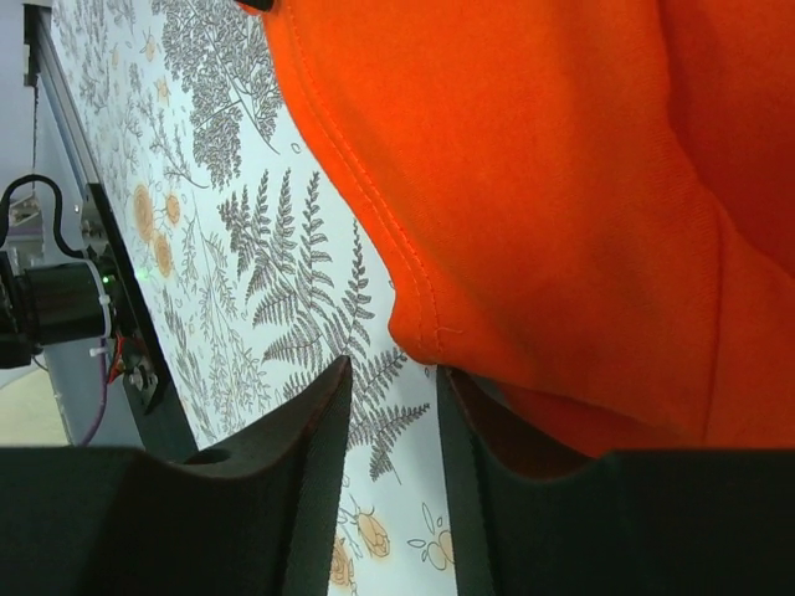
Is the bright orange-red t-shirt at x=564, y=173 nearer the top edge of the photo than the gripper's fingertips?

Yes

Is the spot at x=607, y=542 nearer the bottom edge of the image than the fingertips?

Yes

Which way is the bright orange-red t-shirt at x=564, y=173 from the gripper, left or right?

Right

